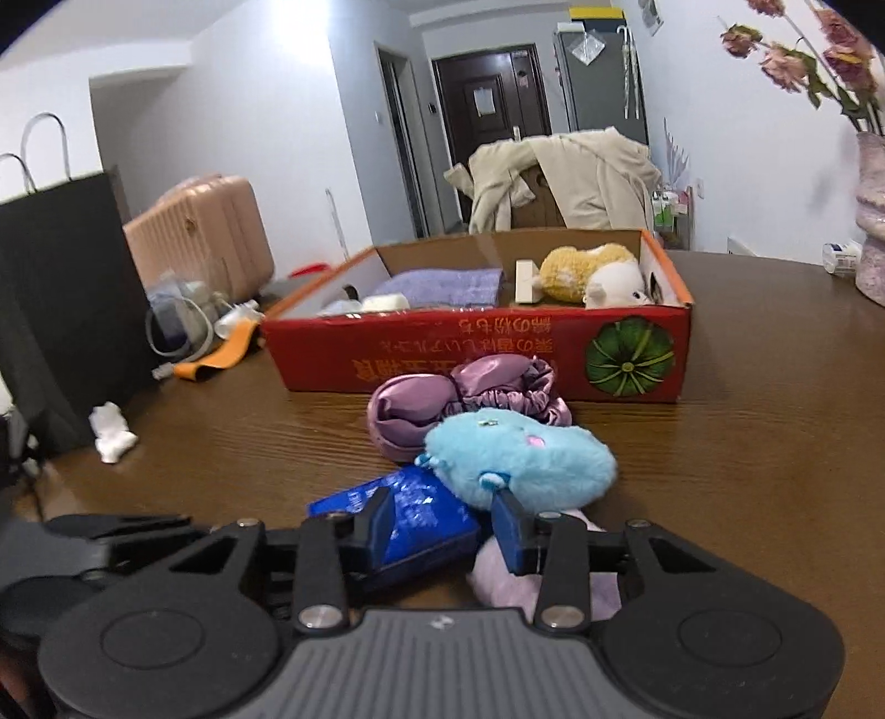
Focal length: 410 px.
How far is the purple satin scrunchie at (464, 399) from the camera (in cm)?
24.8
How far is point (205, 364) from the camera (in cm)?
43.1
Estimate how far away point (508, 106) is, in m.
3.64
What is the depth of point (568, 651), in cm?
4.6
